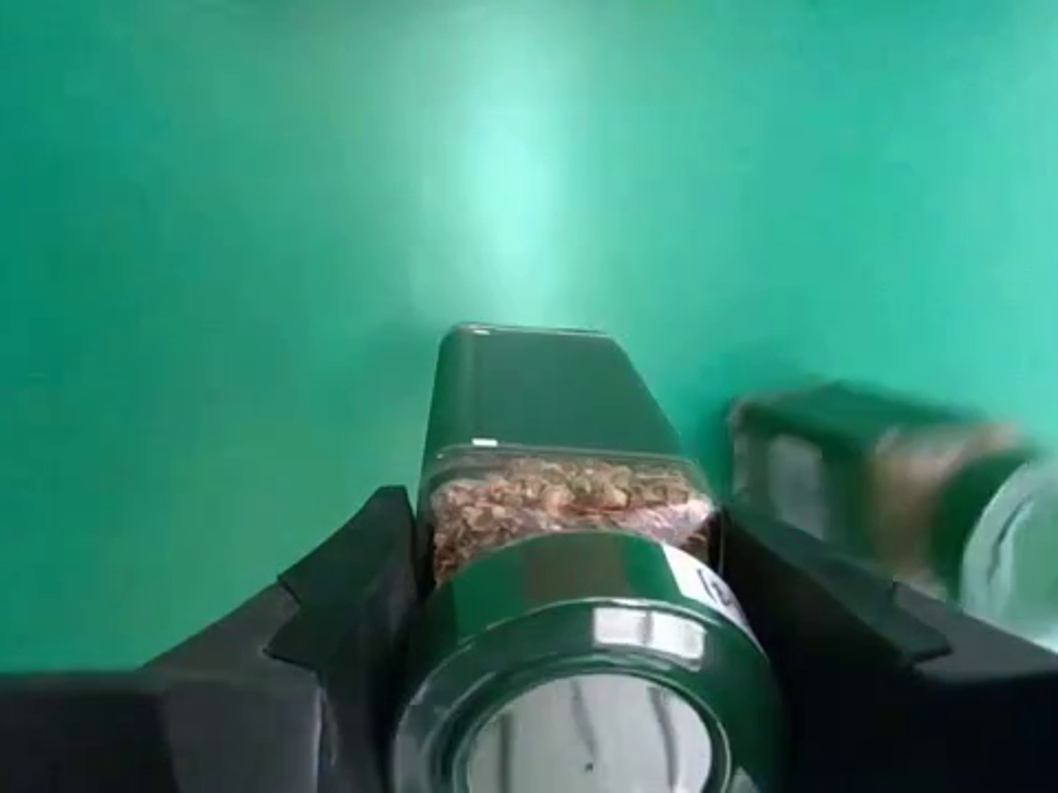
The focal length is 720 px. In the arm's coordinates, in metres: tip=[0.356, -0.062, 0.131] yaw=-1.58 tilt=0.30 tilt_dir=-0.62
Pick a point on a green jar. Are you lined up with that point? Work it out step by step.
Green jar: pixel (558, 560)
Spot straight below the gripper: (568, 523)
Offset right in the picture ≈ -0.010 m
Offset up in the picture ≈ 0.005 m, ignoring height (the point only appears below the landing spot because of the viewpoint)
Picture right, in the arm's axes = (cos(yaw), sin(yaw)) = (cos(-1.58), sin(-1.58)) = (-0.009, -1.000)
Picture up, in the arm's axes = (-sin(yaw), cos(yaw)) = (1.000, -0.009)
Move = offset right × picture right + offset up × picture up = -0.010 × (-0.009, -1.000) + 0.005 × (1.000, -0.009) = (0.005, 0.010) m
New position = tip + move = (0.356, -0.062) + (0.005, 0.010) = (0.361, -0.052) m
Distance to move = √(0.005² + 0.010²) = 0.011 m
Lined up (within 0.02 m)? 0.011 < 0.02, so yes
